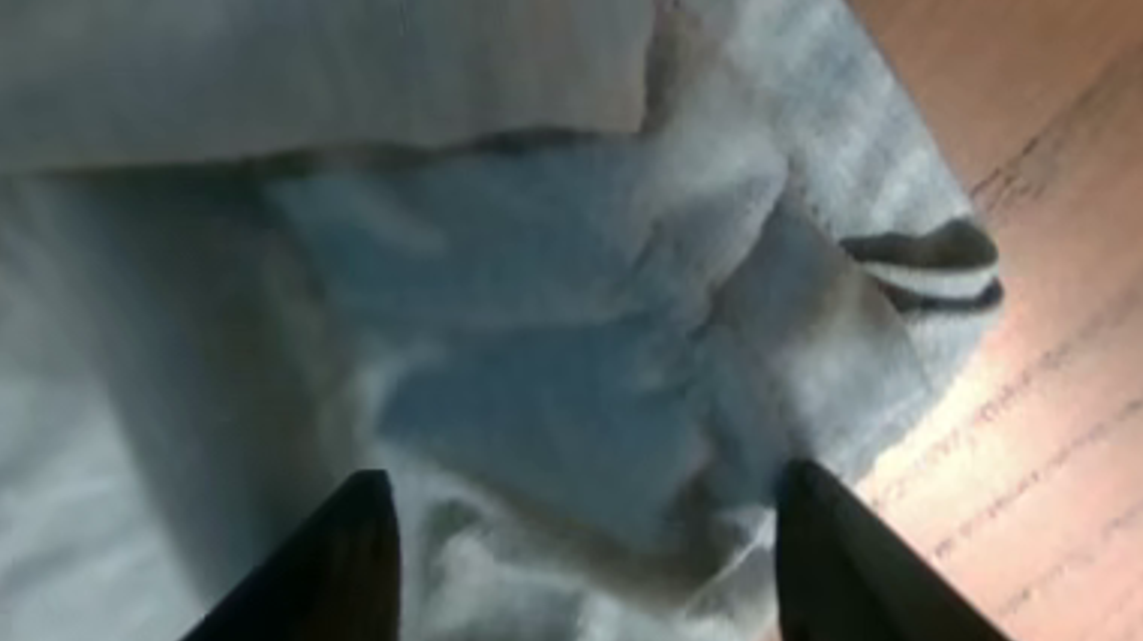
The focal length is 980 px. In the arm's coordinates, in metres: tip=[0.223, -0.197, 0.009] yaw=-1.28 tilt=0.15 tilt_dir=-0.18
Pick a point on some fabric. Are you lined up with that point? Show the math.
Fabric: at (566, 314)
Going straight down, the gripper lands at: (568, 442)
Offset right in the image ≈ 0.000 m
Offset up in the image ≈ 0.016 m
Image right, in the arm's axes = (cos(yaw), sin(yaw)) = (cos(-1.28), sin(-1.28)) = (0.287, -0.958)
Image up, in the arm's axes = (-sin(yaw), cos(yaw)) = (0.958, 0.287)
Move = offset right × image right + offset up × image up = 0.000 × (0.287, -0.958) + 0.016 × (0.958, 0.287) = (0.015, 0.005) m
New position = tip + move = (0.223, -0.197) + (0.015, 0.005) = (0.238, -0.192) m
Distance to move = √(0.015² + 0.005²) = 0.016 m
Lined up (within 0.02 m)? 0.016 < 0.02, so yes
